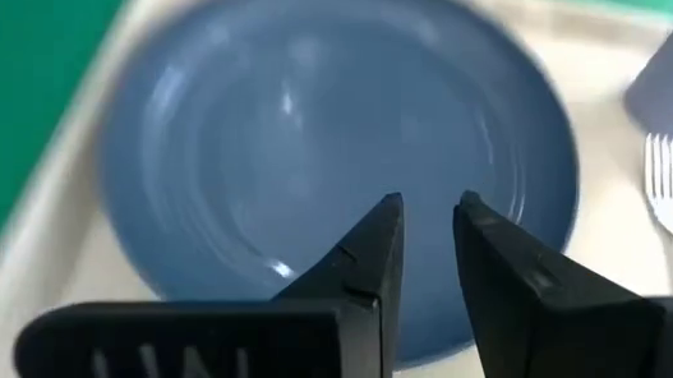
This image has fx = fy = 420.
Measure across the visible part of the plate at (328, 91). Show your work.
Real size ≈ 24.6 cm
Opposite edges: (116, 90), (571, 223)
Apparent size = √((571 - 116)² + (223 - 90)²) = 474 px
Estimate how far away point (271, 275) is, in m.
0.20
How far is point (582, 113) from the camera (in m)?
0.32
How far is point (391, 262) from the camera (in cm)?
7.2
